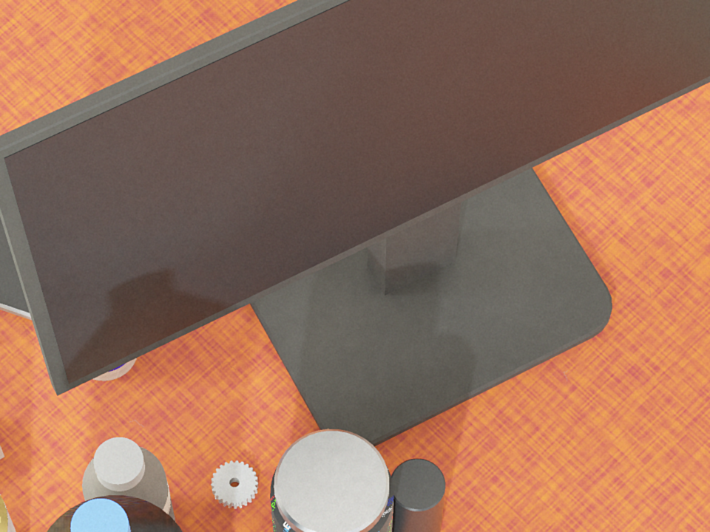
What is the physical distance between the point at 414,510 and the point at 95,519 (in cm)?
29.9

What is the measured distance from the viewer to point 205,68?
1.23 metres

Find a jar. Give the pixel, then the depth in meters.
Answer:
(331, 485), 1.459 meters

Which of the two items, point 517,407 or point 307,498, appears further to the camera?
point 517,407

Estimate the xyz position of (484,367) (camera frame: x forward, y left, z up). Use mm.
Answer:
(1626, -87, -68)

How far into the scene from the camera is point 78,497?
1598 millimetres

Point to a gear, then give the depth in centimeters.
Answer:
(238, 492), 159.1 centimeters

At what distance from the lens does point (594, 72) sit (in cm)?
147.7

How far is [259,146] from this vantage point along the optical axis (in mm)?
1335

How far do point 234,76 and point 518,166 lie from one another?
1.106ft

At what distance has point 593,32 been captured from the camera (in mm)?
1425

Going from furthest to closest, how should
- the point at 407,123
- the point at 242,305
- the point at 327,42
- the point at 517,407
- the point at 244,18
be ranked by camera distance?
1. the point at 244,18
2. the point at 517,407
3. the point at 242,305
4. the point at 407,123
5. the point at 327,42

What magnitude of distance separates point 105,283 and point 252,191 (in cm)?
10.0

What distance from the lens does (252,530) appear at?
1.59 meters

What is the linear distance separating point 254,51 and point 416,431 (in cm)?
44.7

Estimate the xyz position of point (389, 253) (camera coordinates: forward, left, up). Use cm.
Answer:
(158.7, -2.3, 0.8)

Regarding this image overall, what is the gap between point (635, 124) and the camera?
171.3cm

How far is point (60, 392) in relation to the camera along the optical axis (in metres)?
1.49

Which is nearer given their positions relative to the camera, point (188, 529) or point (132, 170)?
point (132, 170)
